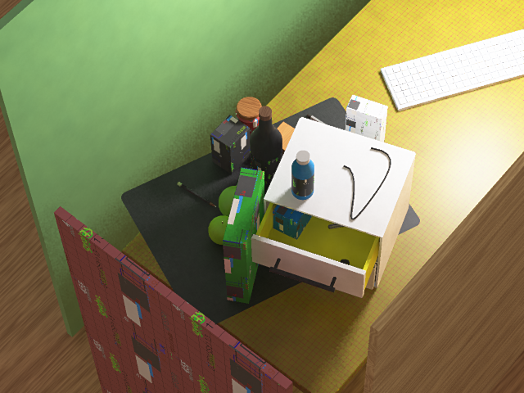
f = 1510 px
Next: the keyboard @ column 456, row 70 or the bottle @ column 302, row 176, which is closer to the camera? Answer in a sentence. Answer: The keyboard @ column 456, row 70 and the bottle @ column 302, row 176 differ in depth, and the closer of them is the bottle.
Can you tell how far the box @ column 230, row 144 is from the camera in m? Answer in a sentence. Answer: From the look of it, the box @ column 230, row 144 is 3.6 meters from the camera.
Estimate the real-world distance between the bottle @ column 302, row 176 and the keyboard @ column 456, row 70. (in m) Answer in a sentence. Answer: The actual distance between the bottle @ column 302, row 176 and the keyboard @ column 456, row 70 is close to 0.7 meters.
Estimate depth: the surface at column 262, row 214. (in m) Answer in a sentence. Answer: The surface at column 262, row 214 lies at roughly 3.5 meters from the camera.
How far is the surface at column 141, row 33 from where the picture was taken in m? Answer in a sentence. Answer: From the look of it, the surface at column 141, row 33 is 3.7 meters from the camera.
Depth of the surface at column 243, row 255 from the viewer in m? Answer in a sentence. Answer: From where the picture was taken, the surface at column 243, row 255 is about 3.3 meters away.
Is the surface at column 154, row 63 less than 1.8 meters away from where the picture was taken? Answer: No.
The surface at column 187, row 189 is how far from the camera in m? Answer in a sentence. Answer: From the lens, the surface at column 187, row 189 is about 3.6 meters away.
